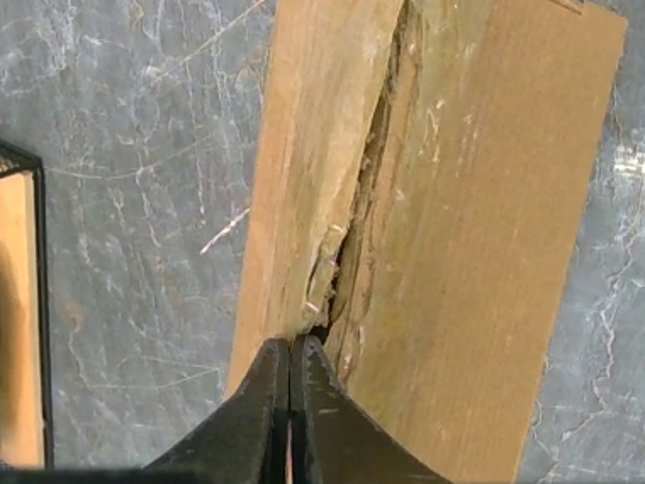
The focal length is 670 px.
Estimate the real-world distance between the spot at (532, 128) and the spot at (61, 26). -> 28.7 centimetres
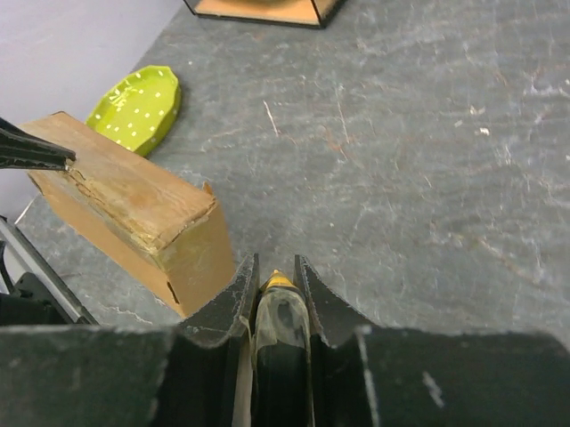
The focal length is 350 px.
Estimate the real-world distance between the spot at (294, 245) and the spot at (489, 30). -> 28.9 centimetres
